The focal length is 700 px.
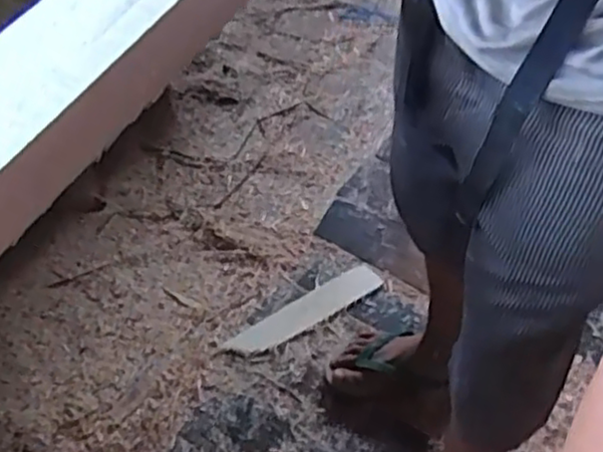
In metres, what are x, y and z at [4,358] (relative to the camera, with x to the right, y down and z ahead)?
(-0.537, 0.240, 1.254)

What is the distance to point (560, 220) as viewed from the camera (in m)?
0.628

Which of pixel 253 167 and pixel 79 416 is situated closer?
pixel 79 416

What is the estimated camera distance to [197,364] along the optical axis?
1.263m

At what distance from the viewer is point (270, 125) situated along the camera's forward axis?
162.7cm

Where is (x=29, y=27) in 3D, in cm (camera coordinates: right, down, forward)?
(-20.2, -14.7, 51.5)

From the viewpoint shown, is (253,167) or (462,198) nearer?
(462,198)

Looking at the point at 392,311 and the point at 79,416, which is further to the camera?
the point at 392,311

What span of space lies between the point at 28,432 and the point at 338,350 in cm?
55.3

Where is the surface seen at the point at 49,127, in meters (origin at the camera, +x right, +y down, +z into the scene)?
(-0.167, -0.065, 0.460)

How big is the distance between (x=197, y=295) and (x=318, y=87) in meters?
0.625

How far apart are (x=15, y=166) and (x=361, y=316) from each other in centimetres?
94.0

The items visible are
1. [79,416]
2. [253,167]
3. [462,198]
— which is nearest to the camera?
[462,198]

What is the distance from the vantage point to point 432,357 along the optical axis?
107.2 centimetres

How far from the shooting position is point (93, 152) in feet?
1.666

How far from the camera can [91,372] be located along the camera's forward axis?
125.7 cm

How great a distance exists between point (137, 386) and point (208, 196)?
17.56 inches

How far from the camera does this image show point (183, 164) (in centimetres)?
154.7

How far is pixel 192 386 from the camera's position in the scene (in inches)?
48.59

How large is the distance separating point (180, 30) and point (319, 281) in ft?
2.831

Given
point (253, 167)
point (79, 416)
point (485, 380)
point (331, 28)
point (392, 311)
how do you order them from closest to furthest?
point (485, 380) → point (79, 416) → point (392, 311) → point (253, 167) → point (331, 28)

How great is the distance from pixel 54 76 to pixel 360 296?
3.083 feet

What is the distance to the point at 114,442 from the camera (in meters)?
1.175
